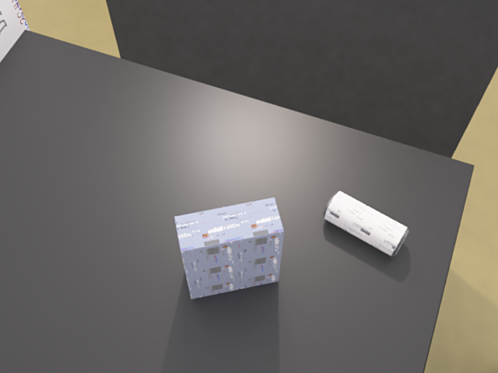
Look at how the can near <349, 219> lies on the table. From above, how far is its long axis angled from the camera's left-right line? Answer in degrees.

33

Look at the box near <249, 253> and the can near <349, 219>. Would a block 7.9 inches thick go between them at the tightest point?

no

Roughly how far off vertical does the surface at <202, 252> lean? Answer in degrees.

0

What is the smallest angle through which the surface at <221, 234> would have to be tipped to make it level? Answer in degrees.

0

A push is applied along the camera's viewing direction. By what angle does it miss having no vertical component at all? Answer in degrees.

60

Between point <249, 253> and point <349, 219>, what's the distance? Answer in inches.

8.2

